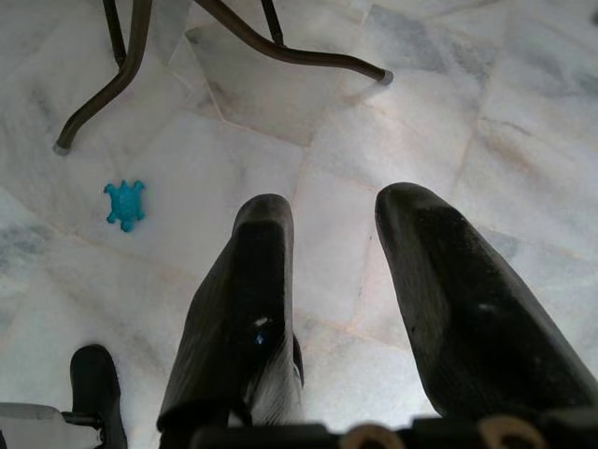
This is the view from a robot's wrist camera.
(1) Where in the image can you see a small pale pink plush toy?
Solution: No small pale pink plush toy in view, so I can't say.
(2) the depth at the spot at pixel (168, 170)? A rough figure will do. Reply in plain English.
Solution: The spot at pixel (168, 170) lies at roughly 69 centimeters from the camera.
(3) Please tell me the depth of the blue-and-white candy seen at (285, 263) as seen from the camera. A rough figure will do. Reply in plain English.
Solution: This image doesn't seem to have a blue-and-white candy in it.
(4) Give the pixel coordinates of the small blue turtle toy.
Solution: (124, 202)
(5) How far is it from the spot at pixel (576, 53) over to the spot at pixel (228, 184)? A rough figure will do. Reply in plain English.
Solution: The distance from the spot at pixel (576, 53) to the spot at pixel (228, 184) is 75 centimeters.
